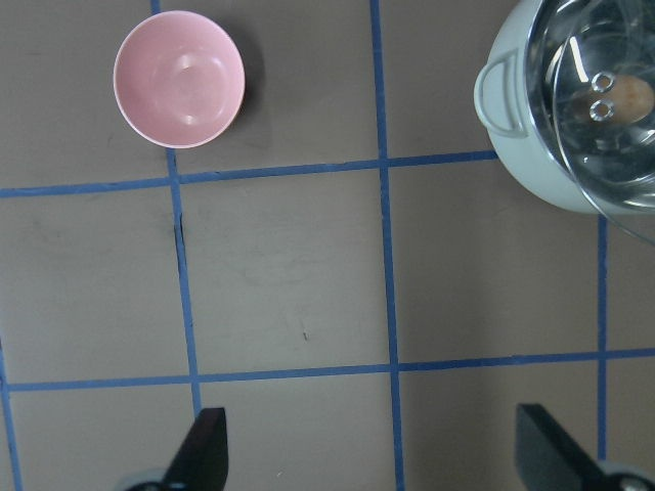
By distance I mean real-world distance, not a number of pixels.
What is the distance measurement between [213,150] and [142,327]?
0.228 metres

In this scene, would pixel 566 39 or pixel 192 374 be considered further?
pixel 192 374

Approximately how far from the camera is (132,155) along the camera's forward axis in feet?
1.784

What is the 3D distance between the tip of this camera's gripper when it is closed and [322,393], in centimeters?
42.4

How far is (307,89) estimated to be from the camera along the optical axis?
527 millimetres

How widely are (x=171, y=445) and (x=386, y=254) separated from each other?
35.5cm

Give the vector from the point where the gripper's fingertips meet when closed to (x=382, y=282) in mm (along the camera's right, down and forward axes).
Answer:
(46, -14, 388)

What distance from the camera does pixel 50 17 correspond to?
0.530m

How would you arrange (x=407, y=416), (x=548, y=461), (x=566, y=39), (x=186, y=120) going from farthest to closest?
1. (x=407, y=416)
2. (x=186, y=120)
3. (x=566, y=39)
4. (x=548, y=461)

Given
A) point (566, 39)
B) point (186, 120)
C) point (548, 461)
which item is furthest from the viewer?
point (186, 120)

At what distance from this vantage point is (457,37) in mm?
513

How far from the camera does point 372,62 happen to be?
521 millimetres

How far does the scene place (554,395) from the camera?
0.554 meters

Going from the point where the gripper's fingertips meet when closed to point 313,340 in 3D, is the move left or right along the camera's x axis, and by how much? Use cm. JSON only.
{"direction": "left", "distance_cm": 3.3}

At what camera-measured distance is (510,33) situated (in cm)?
42.9

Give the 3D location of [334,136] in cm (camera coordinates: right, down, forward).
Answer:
(0.2, -12.2, 53.2)

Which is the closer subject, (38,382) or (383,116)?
(383,116)

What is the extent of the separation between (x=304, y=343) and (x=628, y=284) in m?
0.377

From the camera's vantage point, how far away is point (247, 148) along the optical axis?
1.763 ft

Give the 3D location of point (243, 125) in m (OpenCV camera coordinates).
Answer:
(-0.100, -0.135, 0.534)

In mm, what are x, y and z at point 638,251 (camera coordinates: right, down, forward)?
(344, 7, 531)

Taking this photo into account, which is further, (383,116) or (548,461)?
(383,116)

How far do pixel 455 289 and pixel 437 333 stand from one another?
5.6 cm

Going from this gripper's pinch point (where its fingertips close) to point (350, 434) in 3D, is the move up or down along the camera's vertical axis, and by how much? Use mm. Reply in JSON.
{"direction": "down", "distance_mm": 170}

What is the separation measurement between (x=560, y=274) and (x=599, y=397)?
6.09 inches

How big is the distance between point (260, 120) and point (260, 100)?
0.070 ft

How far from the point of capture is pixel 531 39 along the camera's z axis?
0.386m
